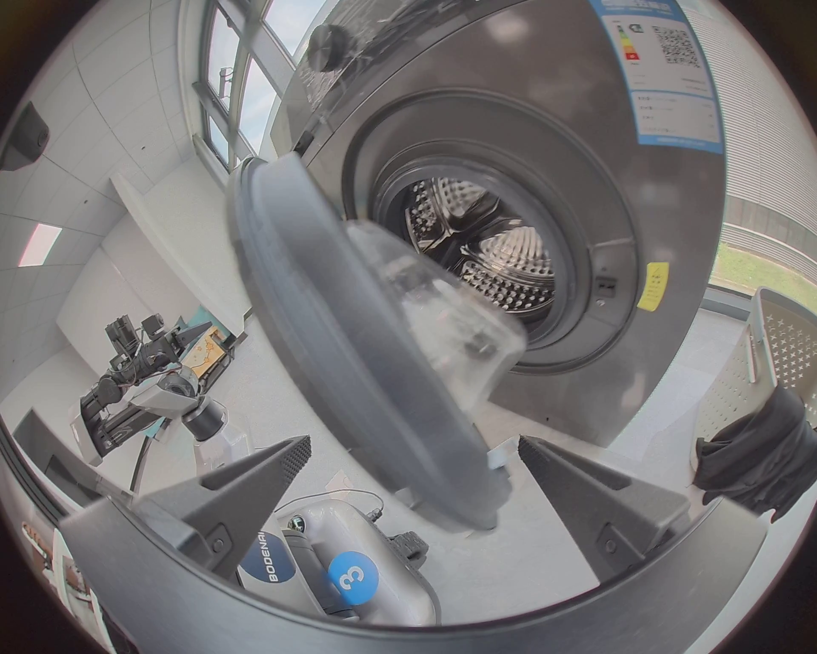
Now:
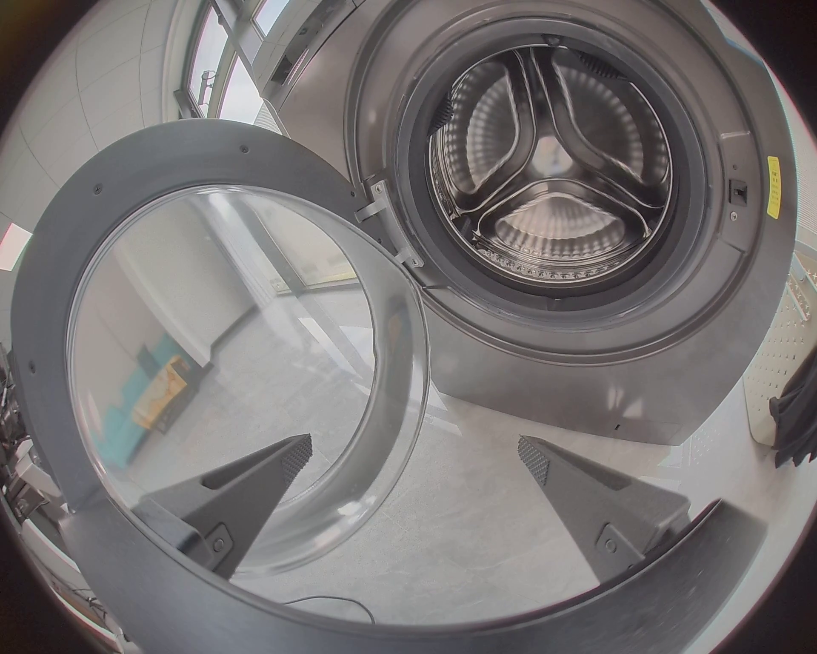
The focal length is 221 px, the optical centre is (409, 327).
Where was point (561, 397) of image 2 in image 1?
[502, 388]
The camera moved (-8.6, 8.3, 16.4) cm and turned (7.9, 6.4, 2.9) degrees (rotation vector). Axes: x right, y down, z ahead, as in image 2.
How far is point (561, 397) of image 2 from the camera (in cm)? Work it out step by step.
Same point in image 1: (502, 388)
Lens distortion: too large to triangulate
Depth ≈ 31.8 cm
